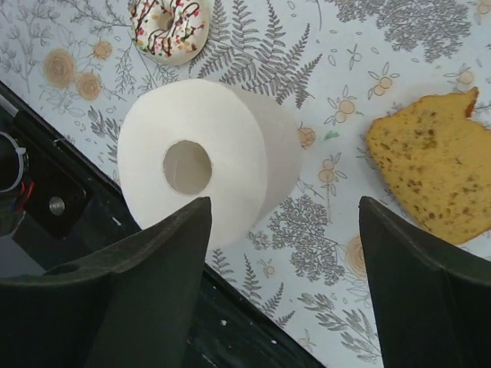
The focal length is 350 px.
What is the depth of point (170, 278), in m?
0.100
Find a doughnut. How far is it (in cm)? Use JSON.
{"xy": [168, 13], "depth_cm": 30.3}
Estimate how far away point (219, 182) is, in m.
0.219
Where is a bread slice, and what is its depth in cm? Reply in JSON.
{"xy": [447, 168], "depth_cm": 25.8}
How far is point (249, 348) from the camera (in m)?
0.336
